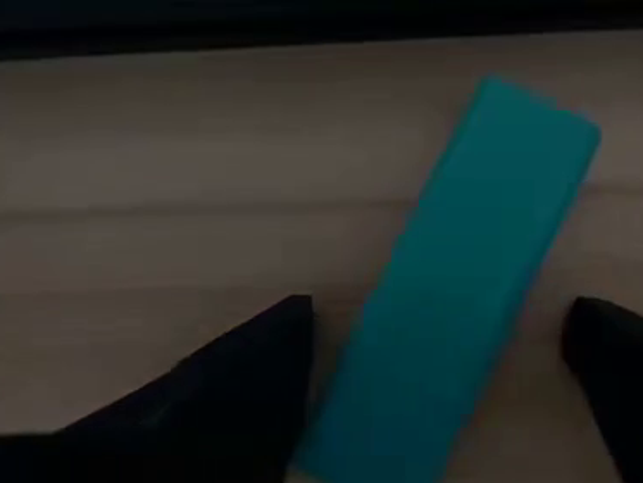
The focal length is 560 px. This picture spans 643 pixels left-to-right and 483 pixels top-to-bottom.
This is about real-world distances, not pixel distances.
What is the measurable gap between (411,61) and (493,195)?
3.3 cm

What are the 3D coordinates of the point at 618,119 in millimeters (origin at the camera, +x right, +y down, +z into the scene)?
(56, -23, 98)

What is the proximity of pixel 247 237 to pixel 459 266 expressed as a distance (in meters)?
0.042

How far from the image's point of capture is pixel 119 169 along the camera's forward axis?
0.115 metres

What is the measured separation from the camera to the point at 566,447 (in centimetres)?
9.8

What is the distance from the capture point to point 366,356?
0.092 metres

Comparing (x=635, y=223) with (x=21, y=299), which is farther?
(x=21, y=299)

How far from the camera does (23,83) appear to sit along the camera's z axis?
0.119 m

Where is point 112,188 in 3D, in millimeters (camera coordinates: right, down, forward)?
(-40, -10, 115)

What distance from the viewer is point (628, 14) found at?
9.7 cm

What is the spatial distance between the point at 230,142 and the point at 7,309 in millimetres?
54

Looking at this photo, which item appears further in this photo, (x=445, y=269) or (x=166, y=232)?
(x=166, y=232)

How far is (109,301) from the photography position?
11.4 cm

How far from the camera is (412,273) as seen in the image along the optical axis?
0.299ft

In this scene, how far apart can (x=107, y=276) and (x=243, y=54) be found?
51 mm

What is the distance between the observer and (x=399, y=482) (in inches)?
3.54

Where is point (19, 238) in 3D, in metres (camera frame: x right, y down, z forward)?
(-0.059, -0.001, 0.118)

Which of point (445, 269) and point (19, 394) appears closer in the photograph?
point (445, 269)

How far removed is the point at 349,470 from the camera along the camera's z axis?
0.091 meters

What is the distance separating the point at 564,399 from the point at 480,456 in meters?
0.019
